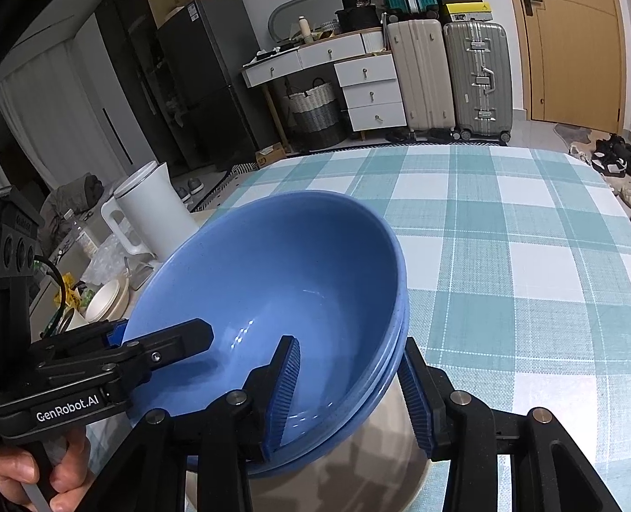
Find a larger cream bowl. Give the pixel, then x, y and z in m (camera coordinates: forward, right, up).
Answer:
(361, 477), at (0.149, 0.028, -0.154)

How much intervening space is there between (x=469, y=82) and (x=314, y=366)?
72.62 inches

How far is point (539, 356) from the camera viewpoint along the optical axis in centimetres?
16.8

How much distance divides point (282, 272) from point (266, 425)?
0.149 m

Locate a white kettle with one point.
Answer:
(146, 210)

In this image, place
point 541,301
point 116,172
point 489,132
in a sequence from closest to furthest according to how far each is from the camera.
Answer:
point 541,301, point 489,132, point 116,172

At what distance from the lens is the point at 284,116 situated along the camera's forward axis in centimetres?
220.5

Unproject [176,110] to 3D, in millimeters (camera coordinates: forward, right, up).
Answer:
(2177, -1341, 1381)

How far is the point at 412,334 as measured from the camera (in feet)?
0.765

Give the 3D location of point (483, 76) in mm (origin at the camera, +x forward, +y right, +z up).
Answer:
(1208, 953, 1114)

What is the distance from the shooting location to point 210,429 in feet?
0.203

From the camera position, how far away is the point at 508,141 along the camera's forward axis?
141.4 centimetres

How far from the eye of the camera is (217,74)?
5.925ft

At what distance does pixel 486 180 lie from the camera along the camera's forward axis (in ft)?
1.203

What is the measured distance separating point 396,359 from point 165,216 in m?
0.720

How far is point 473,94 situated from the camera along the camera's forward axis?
1325 mm

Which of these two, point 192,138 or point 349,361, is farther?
point 192,138

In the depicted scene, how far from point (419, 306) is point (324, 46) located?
6.226 feet

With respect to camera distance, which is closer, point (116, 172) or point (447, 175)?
point (447, 175)
